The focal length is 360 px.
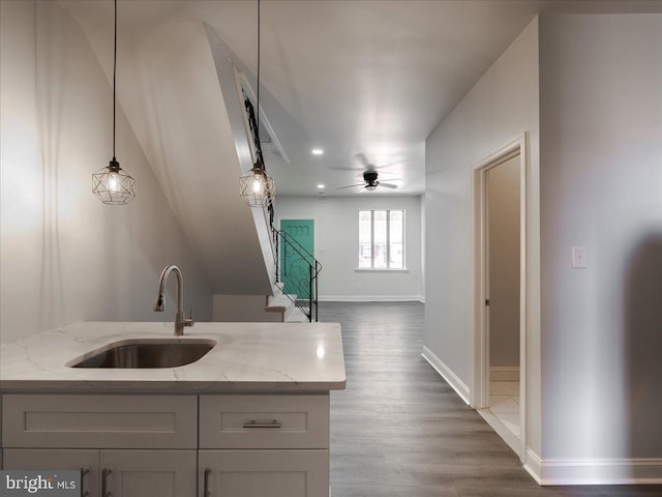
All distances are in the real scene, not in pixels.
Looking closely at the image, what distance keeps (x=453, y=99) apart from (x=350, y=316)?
5039 mm

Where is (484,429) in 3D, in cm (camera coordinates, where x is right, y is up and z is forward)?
(116, -136, 270)

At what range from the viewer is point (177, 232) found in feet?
12.0

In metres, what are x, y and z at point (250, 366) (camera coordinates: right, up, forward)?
(-0.30, -0.44, 1.35)

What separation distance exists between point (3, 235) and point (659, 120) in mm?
3610

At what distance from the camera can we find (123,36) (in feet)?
7.65

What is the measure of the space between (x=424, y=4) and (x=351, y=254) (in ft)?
25.3

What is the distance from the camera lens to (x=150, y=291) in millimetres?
3146

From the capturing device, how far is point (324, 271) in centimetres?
959

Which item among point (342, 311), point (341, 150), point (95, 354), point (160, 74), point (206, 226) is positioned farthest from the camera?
point (342, 311)

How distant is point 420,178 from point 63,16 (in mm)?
6225

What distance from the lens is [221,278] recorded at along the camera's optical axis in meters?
4.60

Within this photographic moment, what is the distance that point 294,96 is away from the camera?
3.29 meters

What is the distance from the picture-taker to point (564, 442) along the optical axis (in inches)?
82.0

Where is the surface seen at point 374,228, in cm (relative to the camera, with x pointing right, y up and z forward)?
(120, 55, 976)

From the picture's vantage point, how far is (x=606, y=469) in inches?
81.7

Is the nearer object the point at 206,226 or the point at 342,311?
the point at 206,226

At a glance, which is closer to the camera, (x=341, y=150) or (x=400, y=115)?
(x=400, y=115)

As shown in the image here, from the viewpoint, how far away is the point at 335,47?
250cm

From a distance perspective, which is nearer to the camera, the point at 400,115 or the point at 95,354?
the point at 95,354

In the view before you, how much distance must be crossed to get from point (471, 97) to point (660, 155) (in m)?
1.48

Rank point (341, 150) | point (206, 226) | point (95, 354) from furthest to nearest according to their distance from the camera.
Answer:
point (341, 150) → point (206, 226) → point (95, 354)

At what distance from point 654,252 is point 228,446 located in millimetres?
2505
